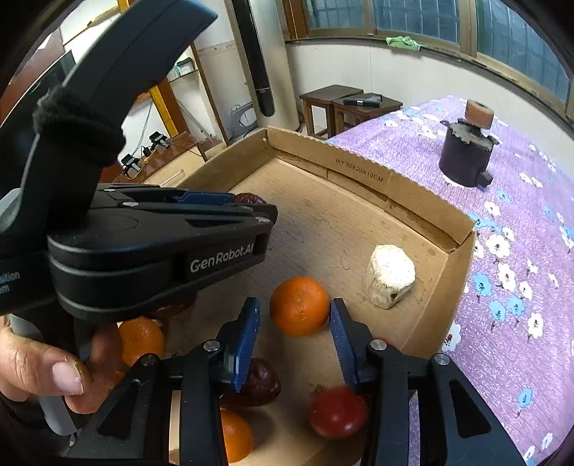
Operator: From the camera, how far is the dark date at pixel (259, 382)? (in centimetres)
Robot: 9.1 centimetres
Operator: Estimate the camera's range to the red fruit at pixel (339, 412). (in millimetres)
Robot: 77 millimetres
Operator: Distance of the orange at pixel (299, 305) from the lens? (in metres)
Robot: 0.110 metres
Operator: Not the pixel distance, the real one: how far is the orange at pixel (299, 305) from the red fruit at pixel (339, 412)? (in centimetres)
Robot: 5.8 centimetres
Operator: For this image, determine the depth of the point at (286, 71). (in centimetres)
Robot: 130.0 centimetres
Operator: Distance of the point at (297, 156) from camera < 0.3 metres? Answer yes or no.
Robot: Yes
